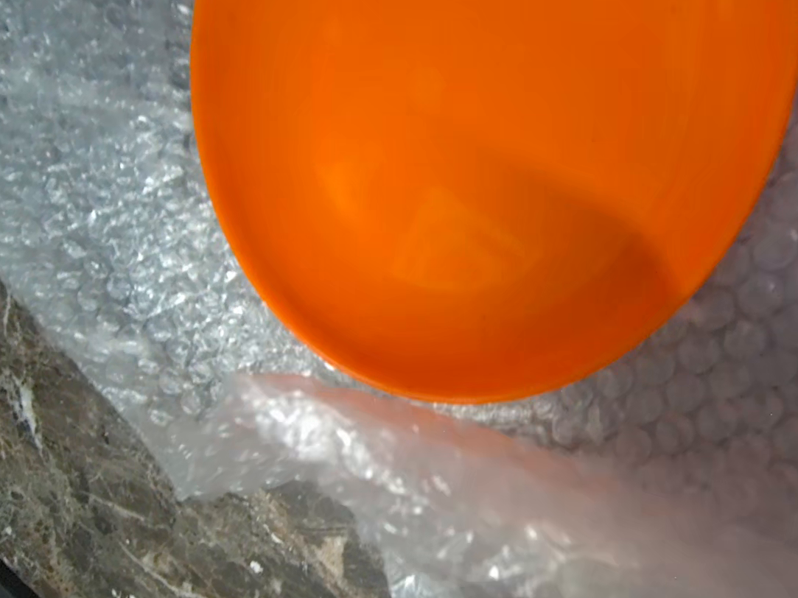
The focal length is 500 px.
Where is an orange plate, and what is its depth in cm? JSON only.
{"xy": [494, 92], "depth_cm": 12.1}
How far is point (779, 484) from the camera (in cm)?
12.7
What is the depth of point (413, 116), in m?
0.13
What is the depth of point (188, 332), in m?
0.18
